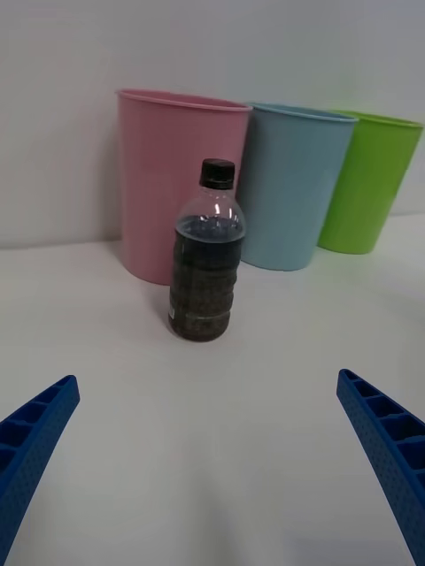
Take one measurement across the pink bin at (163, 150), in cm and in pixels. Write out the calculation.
Real size ~ 26.5 cm
Opposite edges: (161, 283), (185, 95)
Apparent size = sqrt((185 - 161)**2 + (283 - 95)**2) = 190 px
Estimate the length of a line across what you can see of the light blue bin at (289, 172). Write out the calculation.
Real size ~ 26.3 cm
Opposite edges: (276, 269), (305, 109)
Apparent size = sqrt((305 - 276)**2 + (269 - 109)**2) = 163 px
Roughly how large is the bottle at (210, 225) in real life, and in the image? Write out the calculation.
Real size ~ 18.2 cm
Opposite edges: (190, 339), (222, 160)
Apparent size = sqrt((222 - 190)**2 + (339 - 160)**2) = 182 px
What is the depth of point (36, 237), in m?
0.512
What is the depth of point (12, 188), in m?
0.466
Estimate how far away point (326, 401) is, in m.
0.311
